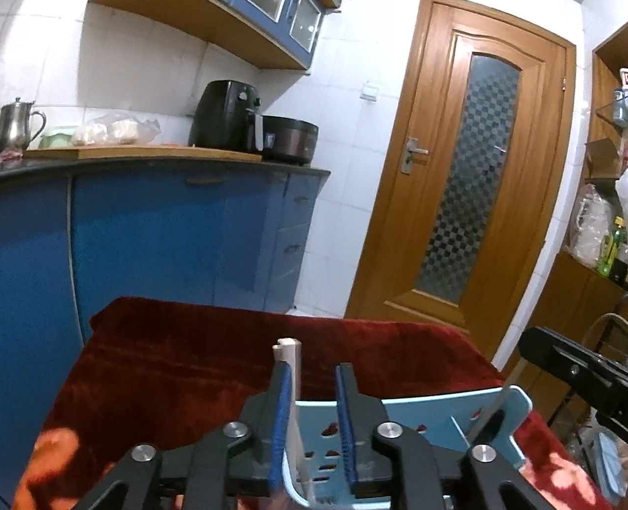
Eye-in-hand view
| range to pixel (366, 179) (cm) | 144 |
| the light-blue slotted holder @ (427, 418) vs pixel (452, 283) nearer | light-blue slotted holder @ (427, 418) |
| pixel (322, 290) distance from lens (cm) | 164 |
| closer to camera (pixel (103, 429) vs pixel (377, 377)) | pixel (103, 429) |
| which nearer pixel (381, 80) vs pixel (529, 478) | pixel (529, 478) |
